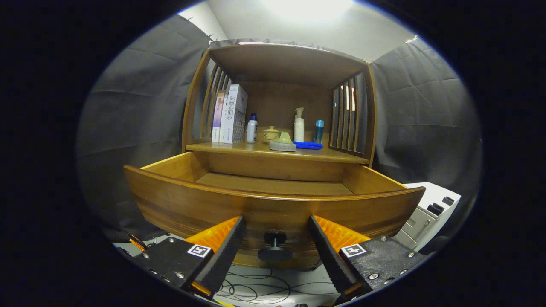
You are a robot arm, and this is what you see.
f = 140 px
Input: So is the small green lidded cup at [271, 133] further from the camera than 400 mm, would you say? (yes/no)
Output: Yes
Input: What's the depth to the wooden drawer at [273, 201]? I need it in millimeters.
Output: I'd estimate 138 mm.
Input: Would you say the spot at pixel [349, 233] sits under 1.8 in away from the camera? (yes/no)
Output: No
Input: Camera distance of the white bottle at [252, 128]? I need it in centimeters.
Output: About 53.6 cm from the camera.
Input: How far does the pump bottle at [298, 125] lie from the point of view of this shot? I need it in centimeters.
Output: I'd estimate 58.6 cm.
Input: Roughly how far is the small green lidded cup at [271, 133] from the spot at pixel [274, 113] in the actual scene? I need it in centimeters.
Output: Roughly 17.5 cm.
